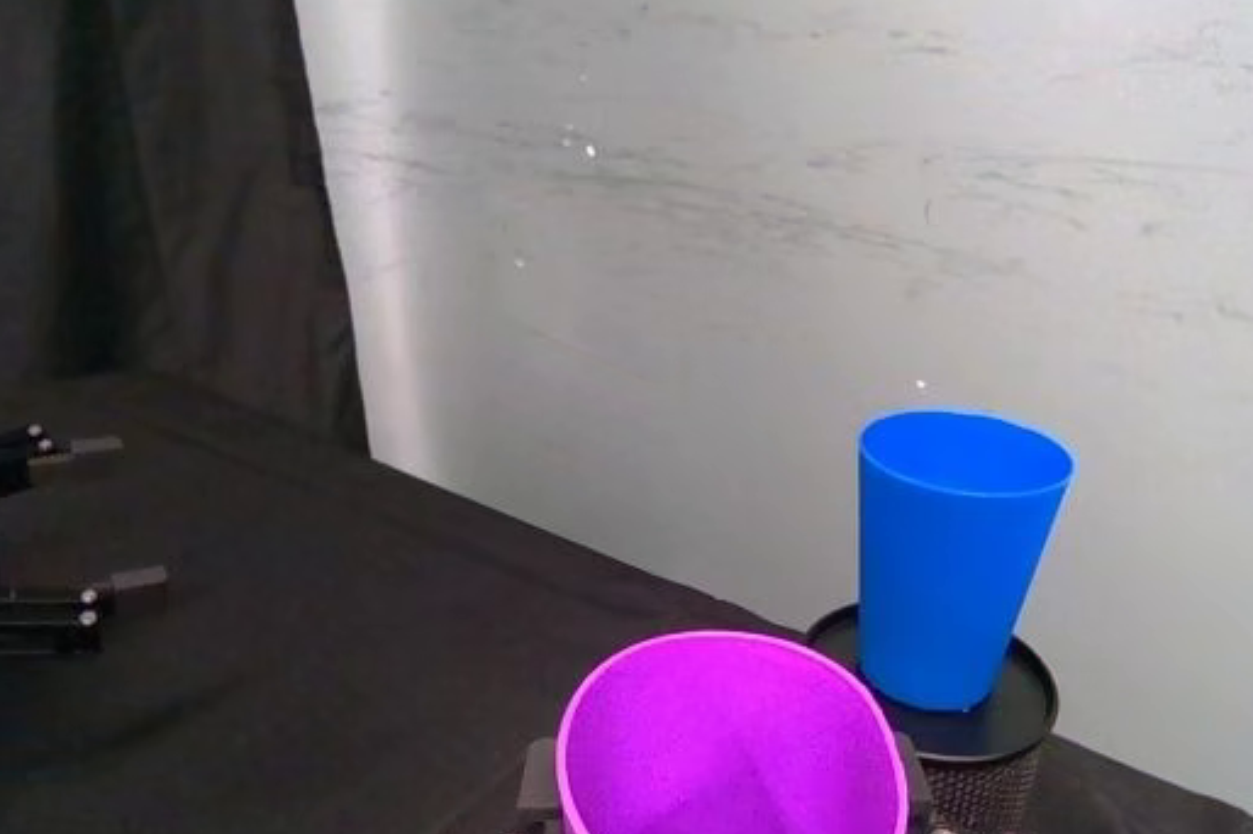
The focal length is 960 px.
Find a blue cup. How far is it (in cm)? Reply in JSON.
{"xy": [956, 537], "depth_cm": 27.0}
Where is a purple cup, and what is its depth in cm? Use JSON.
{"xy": [730, 769], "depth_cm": 17.0}
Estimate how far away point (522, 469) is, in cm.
104.1
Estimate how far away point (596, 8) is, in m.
0.789
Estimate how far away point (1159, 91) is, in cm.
58.4
